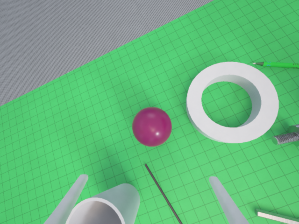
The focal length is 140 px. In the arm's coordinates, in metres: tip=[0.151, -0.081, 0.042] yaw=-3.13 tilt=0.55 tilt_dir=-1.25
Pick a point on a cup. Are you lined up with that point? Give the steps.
Cup: pixel (103, 213)
Going straight down, the gripper lands at: (160, 161)
Error right in the image ≈ -0.075 m
Error up in the image ≈ -0.067 m
Image right, in the arm's axes = (cos(yaw), sin(yaw)) = (cos(-3.13), sin(-3.13)) = (-1.000, -0.012)
Image up, in the arm's axes = (-sin(yaw), cos(yaw)) = (0.012, -1.000)
Move = error right × image right + error up × image up = -0.075 × (-1.000, -0.012) + (-0.067) × (0.012, -1.000) = (0.074, 0.068) m
New position = tip + move = (0.151, -0.081) + (0.074, 0.068) = (0.225, -0.013) m
Distance to move = √(0.074² + 0.068²) = 0.100 m
Lined up (within 0.02 m)? 0.100 ≥ 0.02, so no
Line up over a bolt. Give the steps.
Bolt: pixel (288, 137)
Going straight down, the gripper lands at: (160, 161)
Error right in the image ≈ 0.162 m
Error up in the image ≈ 0.038 m
Image right, in the arm's axes = (cos(yaw), sin(yaw)) = (cos(-3.13), sin(-3.13)) = (-1.000, -0.012)
Image up, in the arm's axes = (-sin(yaw), cos(yaw)) = (0.012, -1.000)
Move = error right × image right + error up × image up = 0.162 × (-1.000, -0.012) + 0.038 × (0.012, -1.000) = (-0.162, -0.040) m
New position = tip + move = (0.151, -0.081) + (-0.162, -0.040) = (-0.011, -0.121) m
Distance to move = √((-0.162)² + (-0.040)²) = 0.167 m
Lined up already (within 0.02 m)? 0.167 ≥ 0.02, so no
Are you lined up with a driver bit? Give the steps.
Driver bit: pixel (276, 217)
Going straight down, the gripper lands at: (160, 161)
Error right in the image ≈ 0.143 m
Error up in the image ≈ -0.060 m
Image right, in the arm's axes = (cos(yaw), sin(yaw)) = (cos(-3.13), sin(-3.13)) = (-1.000, -0.012)
Image up, in the arm's axes = (-sin(yaw), cos(yaw)) = (0.012, -1.000)
Move = error right × image right + error up × image up = 0.143 × (-1.000, -0.012) + (-0.060) × (0.012, -1.000) = (-0.144, 0.058) m
New position = tip + move = (0.151, -0.081) + (-0.144, 0.058) = (0.007, -0.023) m
Distance to move = √((-0.144)² + 0.058²) = 0.155 m
Lined up (within 0.02 m)? 0.155 ≥ 0.02, so no
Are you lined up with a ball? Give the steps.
Ball: pixel (152, 126)
Going straight down, the gripper lands at: (160, 161)
Error right in the image ≈ -0.005 m
Error up in the image ≈ 0.047 m
Image right, in the arm's axes = (cos(yaw), sin(yaw)) = (cos(-3.13), sin(-3.13)) = (-1.000, -0.012)
Image up, in the arm's axes = (-sin(yaw), cos(yaw)) = (0.012, -1.000)
Move = error right × image right + error up × image up = -0.005 × (-1.000, -0.012) + 0.047 × (0.012, -1.000) = (0.006, -0.047) m
New position = tip + move = (0.151, -0.081) + (0.006, -0.047) = (0.157, -0.128) m
Distance to move = √(0.006² + (-0.047)²) = 0.047 m
Lined up (within 0.02 m)? 0.047 ≥ 0.02, so no
